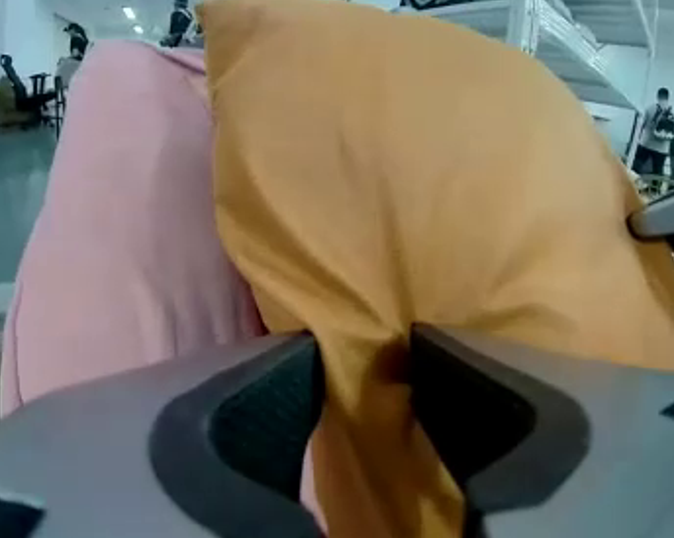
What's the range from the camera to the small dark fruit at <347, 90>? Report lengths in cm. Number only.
Small dark fruit not visible
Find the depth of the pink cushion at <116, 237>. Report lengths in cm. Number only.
14.5
